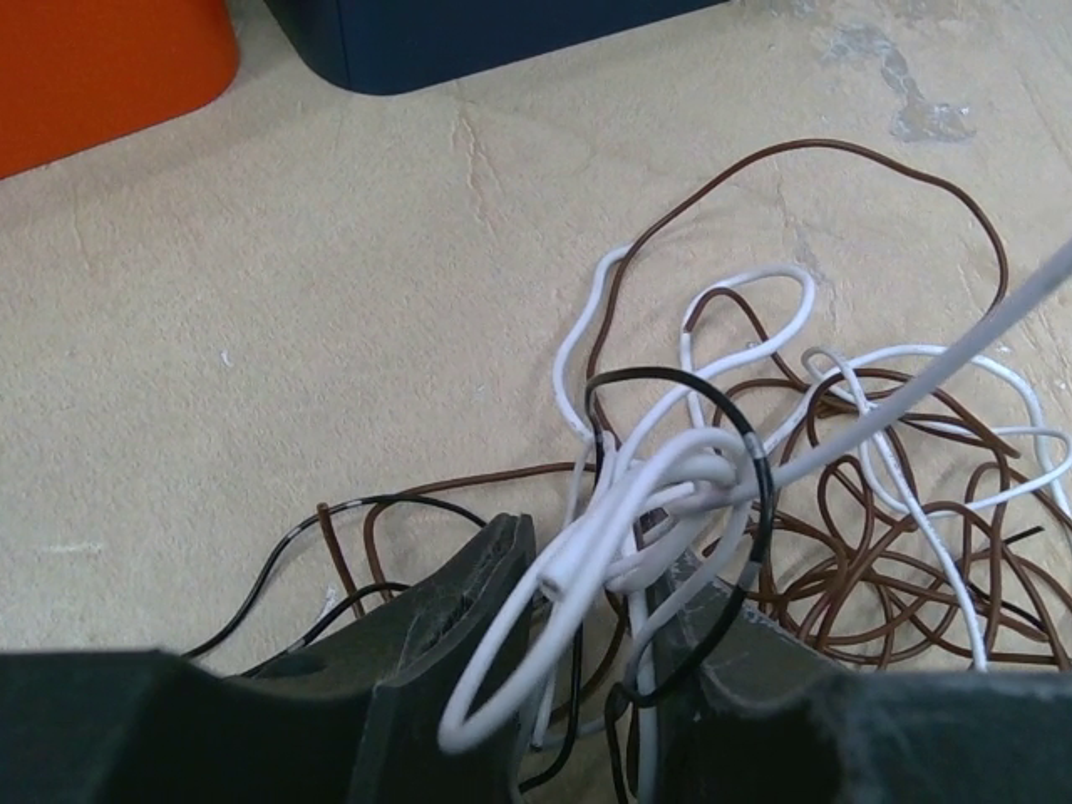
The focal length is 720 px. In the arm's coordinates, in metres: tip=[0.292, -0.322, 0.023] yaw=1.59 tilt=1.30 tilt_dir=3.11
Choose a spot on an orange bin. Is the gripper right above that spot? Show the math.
Orange bin: at (34, 76)
Spot straight below the gripper: (577, 540)
Offset right in the picture ≈ -0.121 m
Offset up in the picture ≈ 0.084 m
Picture right, in the arm's axes = (cos(yaw), sin(yaw)) = (cos(1.59), sin(1.59)) = (-0.019, 1.000)
Picture up, in the arm's axes = (-sin(yaw), cos(yaw)) = (-1.000, -0.019)
Move = offset right * picture right + offset up * picture up = -0.121 * (-0.019, 1.000) + 0.084 * (-1.000, -0.019) = (-0.082, -0.123) m
Goal = tip + move = (0.292, -0.322) + (-0.082, -0.123) = (0.210, -0.445) m
Length of the move = sqrt((-0.082)^2 + (-0.123)^2) = 0.148 m
Lined up (within 0.02 m)? 0.148 >= 0.02, so no
